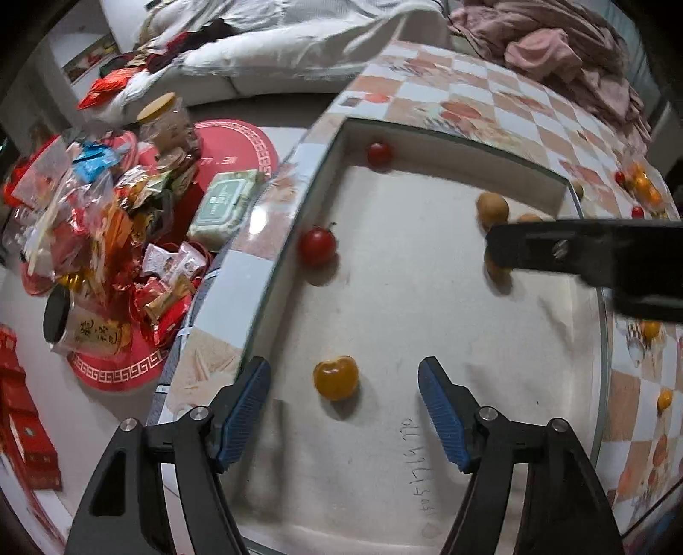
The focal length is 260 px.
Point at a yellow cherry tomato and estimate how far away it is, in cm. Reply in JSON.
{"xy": [335, 377], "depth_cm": 12.1}
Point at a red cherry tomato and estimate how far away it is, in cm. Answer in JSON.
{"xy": [317, 245], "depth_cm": 15.2}
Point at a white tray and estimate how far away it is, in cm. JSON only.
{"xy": [427, 324], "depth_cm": 14.8}
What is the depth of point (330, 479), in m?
0.117
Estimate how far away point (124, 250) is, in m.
0.323
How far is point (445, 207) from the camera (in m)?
0.182
